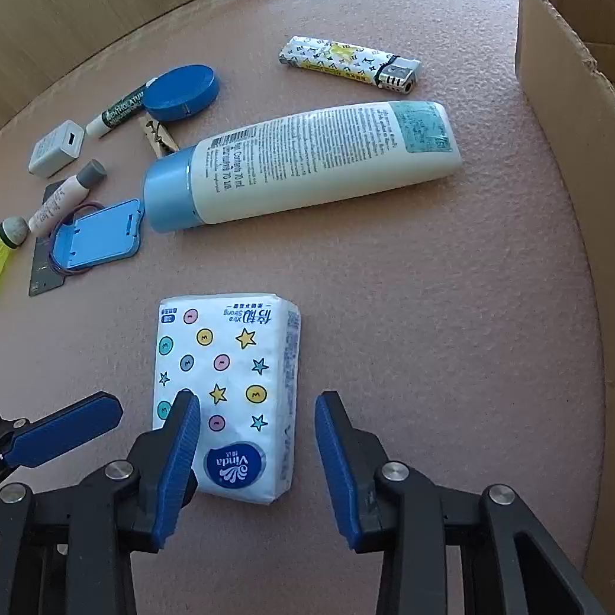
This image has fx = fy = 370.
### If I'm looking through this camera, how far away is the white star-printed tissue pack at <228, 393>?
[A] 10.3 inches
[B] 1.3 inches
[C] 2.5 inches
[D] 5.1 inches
[D]

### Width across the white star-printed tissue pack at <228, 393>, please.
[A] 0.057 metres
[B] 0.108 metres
[A]

